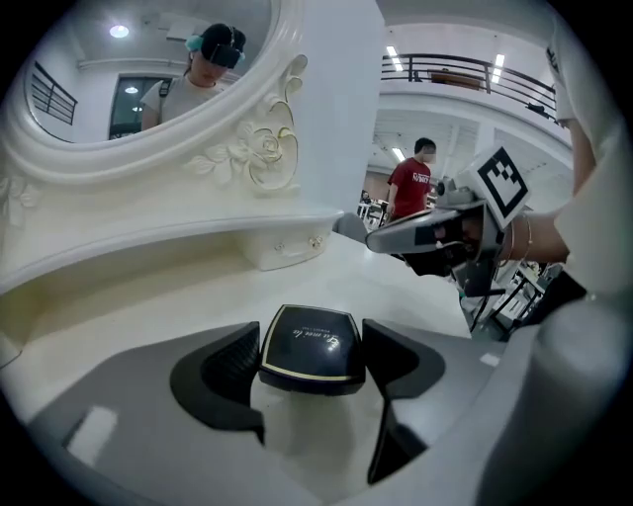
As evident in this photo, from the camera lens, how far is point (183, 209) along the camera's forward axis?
0.157m

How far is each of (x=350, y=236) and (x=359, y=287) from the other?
0.457 metres

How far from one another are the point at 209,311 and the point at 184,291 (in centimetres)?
5.1

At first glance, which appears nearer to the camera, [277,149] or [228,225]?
[228,225]

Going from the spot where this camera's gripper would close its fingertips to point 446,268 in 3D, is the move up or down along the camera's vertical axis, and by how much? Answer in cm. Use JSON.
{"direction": "up", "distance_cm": 3.2}

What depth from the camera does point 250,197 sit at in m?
0.265

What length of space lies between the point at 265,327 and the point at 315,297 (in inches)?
2.98

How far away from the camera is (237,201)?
0.234 metres

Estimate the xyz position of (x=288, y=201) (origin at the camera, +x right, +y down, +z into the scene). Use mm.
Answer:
(-55, -107, 309)

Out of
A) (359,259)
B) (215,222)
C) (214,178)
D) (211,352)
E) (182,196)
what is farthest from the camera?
(359,259)

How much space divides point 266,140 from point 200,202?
152 millimetres

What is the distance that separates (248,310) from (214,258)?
126 millimetres

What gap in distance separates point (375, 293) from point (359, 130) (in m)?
0.627

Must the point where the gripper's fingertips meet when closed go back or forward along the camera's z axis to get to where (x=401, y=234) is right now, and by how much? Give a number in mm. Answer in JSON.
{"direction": "forward", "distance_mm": 33}

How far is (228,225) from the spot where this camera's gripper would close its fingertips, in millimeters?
127

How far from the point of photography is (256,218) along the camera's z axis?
0.159 m

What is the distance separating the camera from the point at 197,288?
16.0 centimetres

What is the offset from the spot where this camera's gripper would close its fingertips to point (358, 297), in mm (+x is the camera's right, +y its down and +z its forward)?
(58, 17, 101)

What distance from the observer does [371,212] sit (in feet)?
15.073

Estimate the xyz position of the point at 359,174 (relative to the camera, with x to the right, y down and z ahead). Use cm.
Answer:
(21.0, -35.2, 62.8)

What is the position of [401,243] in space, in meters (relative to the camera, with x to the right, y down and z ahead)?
(0.093, -0.008, 0.146)

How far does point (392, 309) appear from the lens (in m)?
0.197

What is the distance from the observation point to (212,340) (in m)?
0.063

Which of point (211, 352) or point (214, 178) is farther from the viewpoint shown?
point (214, 178)

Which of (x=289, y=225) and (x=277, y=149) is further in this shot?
(x=277, y=149)

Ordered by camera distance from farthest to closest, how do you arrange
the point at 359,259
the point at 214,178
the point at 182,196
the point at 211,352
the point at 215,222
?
the point at 359,259
the point at 214,178
the point at 182,196
the point at 215,222
the point at 211,352

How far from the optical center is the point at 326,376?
0.226 ft
